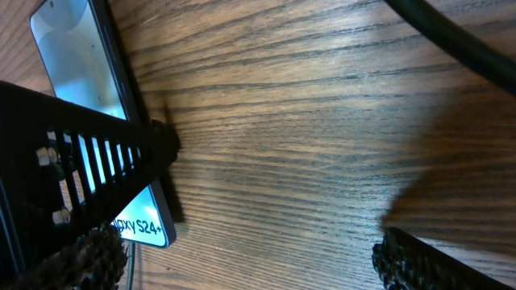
Is the phone seen at (72, 29) less than 0.08 m from the gripper's fingertips? Reply YES or NO.
NO
